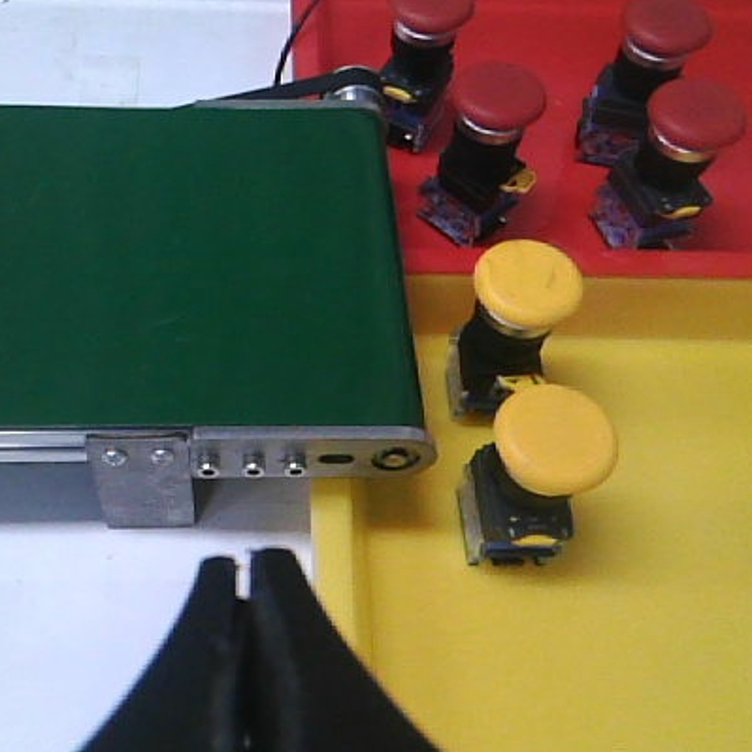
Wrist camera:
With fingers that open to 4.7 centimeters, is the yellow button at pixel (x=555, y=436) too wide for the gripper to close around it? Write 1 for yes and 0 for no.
0
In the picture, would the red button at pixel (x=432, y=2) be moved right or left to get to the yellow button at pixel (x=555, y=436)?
right
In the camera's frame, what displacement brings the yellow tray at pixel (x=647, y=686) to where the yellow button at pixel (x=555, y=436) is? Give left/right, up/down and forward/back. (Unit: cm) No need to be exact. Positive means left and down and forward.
(4, -9, -3)
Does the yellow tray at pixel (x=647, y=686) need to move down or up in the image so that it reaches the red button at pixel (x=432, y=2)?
up
